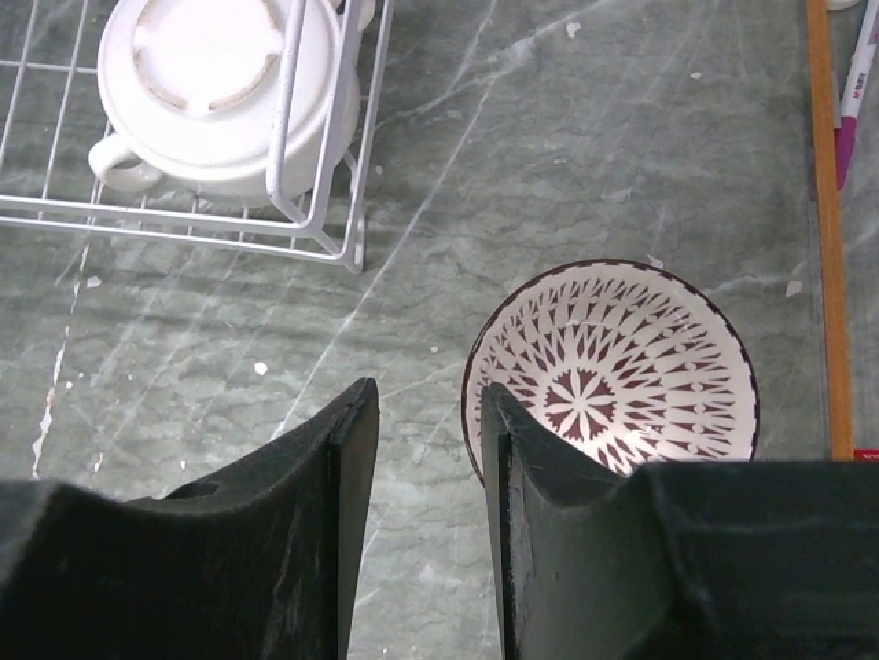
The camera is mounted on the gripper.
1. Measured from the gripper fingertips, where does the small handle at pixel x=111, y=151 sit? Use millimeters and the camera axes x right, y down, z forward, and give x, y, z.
[-143, -92, 82]
